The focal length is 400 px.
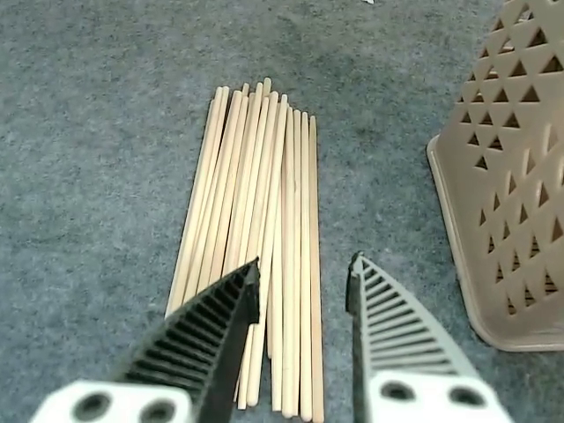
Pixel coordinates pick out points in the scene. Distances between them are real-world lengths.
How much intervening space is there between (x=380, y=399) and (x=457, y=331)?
0.520 ft

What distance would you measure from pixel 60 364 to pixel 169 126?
162 mm

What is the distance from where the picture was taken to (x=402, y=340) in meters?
0.091

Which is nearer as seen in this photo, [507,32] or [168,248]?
[507,32]

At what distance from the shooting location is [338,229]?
0.241 meters

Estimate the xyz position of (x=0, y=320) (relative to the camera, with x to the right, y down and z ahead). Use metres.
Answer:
(-0.149, 0.058, 0.211)

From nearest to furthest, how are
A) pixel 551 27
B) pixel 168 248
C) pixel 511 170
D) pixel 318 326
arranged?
pixel 551 27 < pixel 511 170 < pixel 318 326 < pixel 168 248

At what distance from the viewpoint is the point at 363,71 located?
1.019ft

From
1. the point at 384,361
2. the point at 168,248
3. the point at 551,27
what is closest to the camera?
the point at 384,361

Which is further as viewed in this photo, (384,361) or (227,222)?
(227,222)

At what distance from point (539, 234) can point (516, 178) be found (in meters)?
0.028

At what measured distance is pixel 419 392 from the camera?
75 mm

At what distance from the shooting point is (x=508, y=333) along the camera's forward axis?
19.5 centimetres

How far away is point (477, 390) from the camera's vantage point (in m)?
0.076

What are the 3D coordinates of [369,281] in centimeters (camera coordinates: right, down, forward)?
(2.5, 2.0, 11.3)

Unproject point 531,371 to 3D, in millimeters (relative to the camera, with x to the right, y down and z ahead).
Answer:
(127, 81, 201)

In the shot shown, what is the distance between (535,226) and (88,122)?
27.6 cm

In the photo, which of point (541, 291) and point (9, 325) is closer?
point (541, 291)

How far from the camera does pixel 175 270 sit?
0.729ft

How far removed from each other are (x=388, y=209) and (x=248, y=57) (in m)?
0.167

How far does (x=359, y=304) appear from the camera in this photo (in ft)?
0.344

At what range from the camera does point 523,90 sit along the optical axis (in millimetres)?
173

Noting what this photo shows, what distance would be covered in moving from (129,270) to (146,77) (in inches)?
6.18
